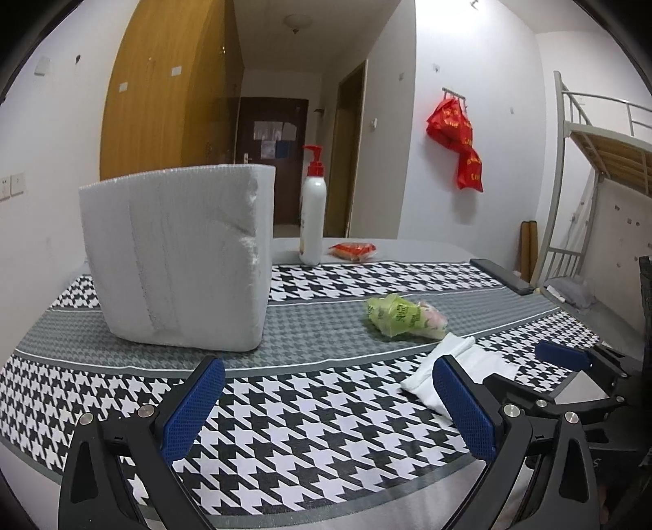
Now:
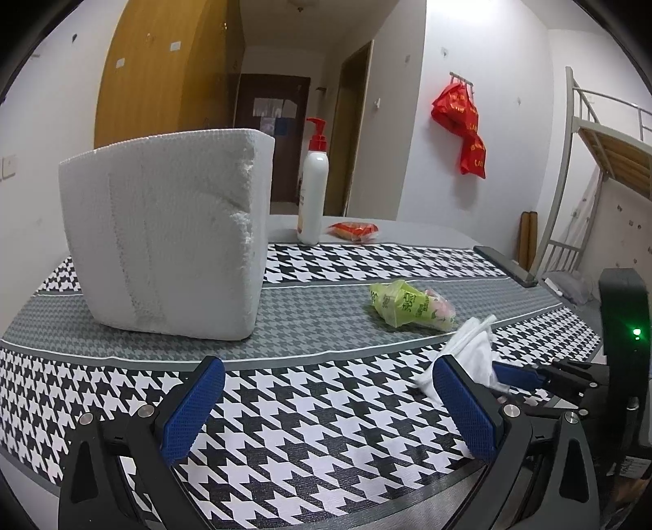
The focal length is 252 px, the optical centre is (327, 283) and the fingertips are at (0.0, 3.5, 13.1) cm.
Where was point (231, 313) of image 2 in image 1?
[240, 326]
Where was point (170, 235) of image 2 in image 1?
[186, 257]
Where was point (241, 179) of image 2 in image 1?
[247, 208]
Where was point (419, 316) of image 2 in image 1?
[413, 325]
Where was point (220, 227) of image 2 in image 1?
[230, 250]
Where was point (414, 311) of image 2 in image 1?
[407, 321]
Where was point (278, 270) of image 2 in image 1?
[282, 290]
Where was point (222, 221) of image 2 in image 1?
[231, 244]
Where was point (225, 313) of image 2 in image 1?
[235, 327]
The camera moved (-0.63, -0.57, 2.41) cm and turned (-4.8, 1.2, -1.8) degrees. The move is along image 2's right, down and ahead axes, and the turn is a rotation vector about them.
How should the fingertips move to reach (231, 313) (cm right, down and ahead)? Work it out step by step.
In image 1: (240, 326)
Lens distortion: small
Without the rotation = (240, 326) rotated by (4.8, -1.2, 1.8) degrees = (234, 302)
Parallax in y = 302 - 313 = -11 px
Pixels from centre = 302 - 283 = 19 px
Depth = (focal length · move down - pixels from centre · move ahead) / parallax = (252 · (-0.57) - 19 · 2.41) / (-11) = (-143.64 - 45.79) / (-11) = -189.43 / (-11) = 17.2 cm
Right of the camera ≈ -7.1 cm
Down from the camera ≈ 2.1 cm
From the fingertips = (right, down, depth) - fingertips = (-7.1, 2.1, 17.2) - (0.0, 3.5, 13.1) = (-7.1, -1.4, 4.1) cm
Would closing now pinch that exact spot? no
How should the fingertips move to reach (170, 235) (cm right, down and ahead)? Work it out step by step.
In image 1: (186, 257)
Lens distortion: too large to triangulate
Depth ≈ 14.2 cm
Right of the camera ≈ -10.5 cm
Down from the camera ≈ -3.2 cm
From the fingertips = (right, down, depth) - fingertips = (-10.5, -3.2, 14.2) - (0.0, 3.5, 13.1) = (-10.5, -6.7, 1.1) cm
Would closing now pinch that exact spot? no
